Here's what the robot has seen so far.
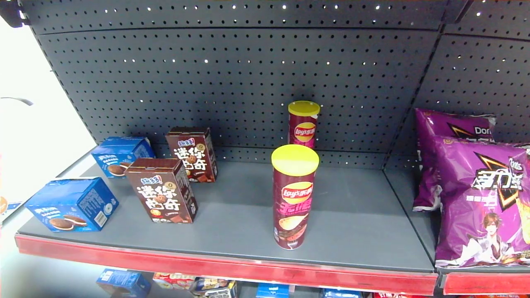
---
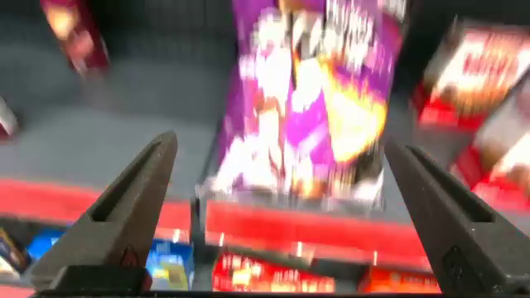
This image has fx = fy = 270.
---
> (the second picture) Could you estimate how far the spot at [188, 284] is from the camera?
552 mm
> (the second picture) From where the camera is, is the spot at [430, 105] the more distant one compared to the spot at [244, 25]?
yes
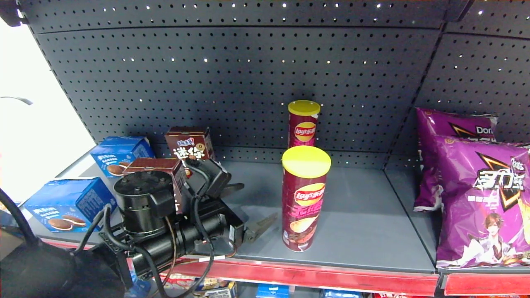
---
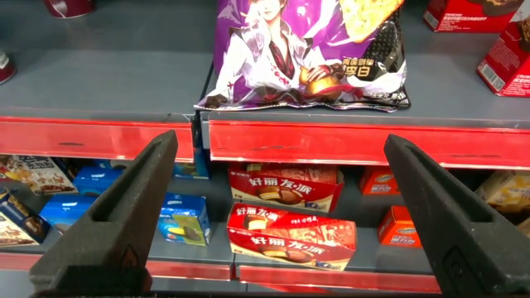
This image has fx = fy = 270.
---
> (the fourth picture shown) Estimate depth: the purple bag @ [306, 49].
206 mm
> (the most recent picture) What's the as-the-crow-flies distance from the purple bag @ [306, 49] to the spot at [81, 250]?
190 mm
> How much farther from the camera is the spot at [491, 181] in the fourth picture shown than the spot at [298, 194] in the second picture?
314 mm
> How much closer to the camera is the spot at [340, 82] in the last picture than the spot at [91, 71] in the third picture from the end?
216 mm
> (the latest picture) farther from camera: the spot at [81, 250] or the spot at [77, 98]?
the spot at [77, 98]
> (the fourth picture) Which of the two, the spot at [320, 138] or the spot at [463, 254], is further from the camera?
the spot at [320, 138]
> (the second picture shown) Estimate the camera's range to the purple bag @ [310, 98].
232 mm
